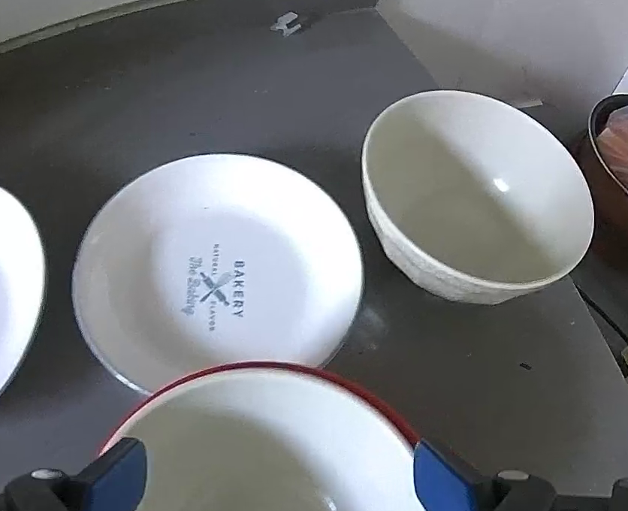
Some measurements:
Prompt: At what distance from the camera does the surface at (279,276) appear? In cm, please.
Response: ~35.4 cm

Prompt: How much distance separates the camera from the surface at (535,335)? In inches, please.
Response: ~14.1 in

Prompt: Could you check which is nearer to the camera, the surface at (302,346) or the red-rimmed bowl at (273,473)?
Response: the red-rimmed bowl at (273,473)

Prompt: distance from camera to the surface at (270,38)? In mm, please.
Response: ~487 mm

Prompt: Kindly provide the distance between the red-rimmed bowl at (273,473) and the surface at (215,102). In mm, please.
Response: ~297 mm

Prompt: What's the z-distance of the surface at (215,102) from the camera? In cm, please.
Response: ~43.9 cm

